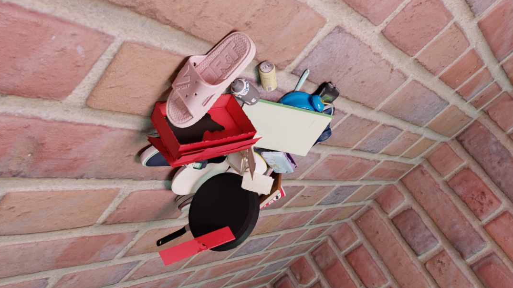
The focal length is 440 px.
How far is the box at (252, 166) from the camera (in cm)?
113.7
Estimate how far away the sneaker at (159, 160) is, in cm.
111.4
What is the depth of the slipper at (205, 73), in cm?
88.2
